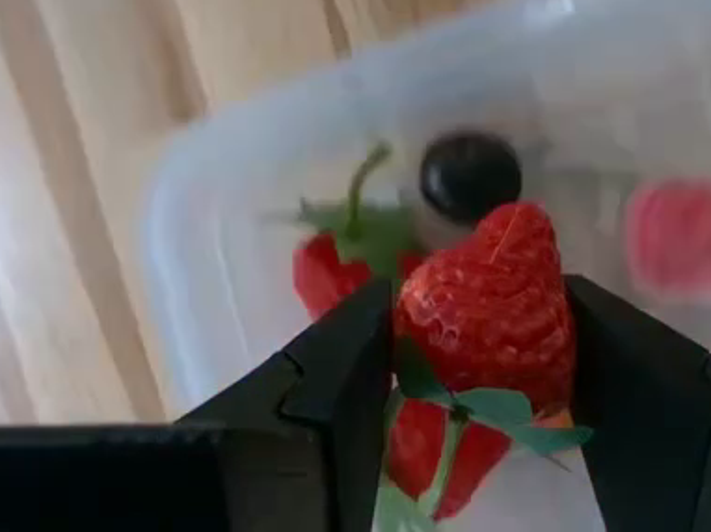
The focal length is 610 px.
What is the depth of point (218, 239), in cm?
18.4
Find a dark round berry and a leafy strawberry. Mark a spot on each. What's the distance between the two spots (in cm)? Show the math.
Dark round berry: at (469, 173), depth ≈ 15.7 cm
Leafy strawberry: at (328, 265), depth ≈ 15.7 cm
Gap across the image ≈ 4.4 cm
Depth gap = 15.7 - 15.7 = 0.0 cm
Distance = sqrt(gap across the image^2 + depth gap^2) = sqrt(4.4^2 + 0.0^2) = 4.4 cm
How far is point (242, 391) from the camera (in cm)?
6.4
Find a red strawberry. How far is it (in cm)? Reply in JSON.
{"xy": [481, 300], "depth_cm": 9.0}
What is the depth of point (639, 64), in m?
0.161
